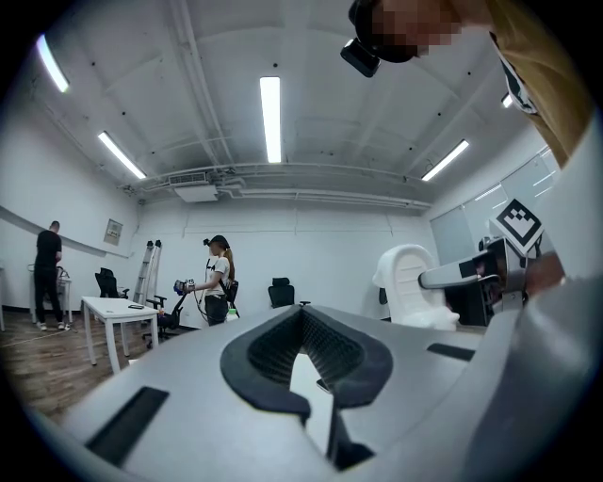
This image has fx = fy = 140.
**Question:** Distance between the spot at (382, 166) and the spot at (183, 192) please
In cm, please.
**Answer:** Looks like 497.3 cm.

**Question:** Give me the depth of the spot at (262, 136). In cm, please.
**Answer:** Around 233.6 cm.

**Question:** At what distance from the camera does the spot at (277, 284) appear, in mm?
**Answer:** Roughly 2597 mm.

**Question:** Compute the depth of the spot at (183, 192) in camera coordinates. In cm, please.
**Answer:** Its depth is about 245.0 cm.

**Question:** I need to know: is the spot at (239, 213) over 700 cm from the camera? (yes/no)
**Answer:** No

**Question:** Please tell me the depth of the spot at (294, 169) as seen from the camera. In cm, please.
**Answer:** It's roughly 289.0 cm from the lens.

